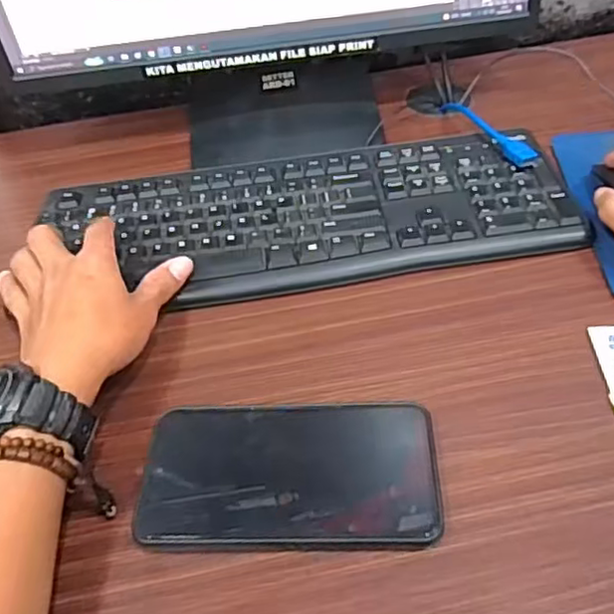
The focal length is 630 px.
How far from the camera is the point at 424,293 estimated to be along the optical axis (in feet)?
1.461

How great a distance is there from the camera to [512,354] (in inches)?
16.21

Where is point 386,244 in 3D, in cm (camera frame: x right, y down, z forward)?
(6.0, -5.0, 46.8)

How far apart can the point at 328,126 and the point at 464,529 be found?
395 millimetres

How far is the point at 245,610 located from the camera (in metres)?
0.336

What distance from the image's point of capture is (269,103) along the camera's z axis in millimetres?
632

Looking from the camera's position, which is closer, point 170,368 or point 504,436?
point 504,436

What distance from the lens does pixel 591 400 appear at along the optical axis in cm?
38.6

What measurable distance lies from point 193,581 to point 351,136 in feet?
1.315

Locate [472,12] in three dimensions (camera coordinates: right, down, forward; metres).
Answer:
(0.154, -0.275, 0.549)

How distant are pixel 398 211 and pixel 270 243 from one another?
0.105 m

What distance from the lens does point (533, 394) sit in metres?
0.394

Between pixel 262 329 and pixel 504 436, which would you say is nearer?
pixel 504 436

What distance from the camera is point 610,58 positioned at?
2.371 feet

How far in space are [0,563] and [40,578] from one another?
0.082 feet

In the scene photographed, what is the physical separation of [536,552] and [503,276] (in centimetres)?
18.3

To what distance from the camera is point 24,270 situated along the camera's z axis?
433mm

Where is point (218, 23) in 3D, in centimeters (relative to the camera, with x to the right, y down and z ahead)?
(-7.9, -25.7, 53.4)

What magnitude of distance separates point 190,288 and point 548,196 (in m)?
0.284

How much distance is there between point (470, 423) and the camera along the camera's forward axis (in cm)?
38.5
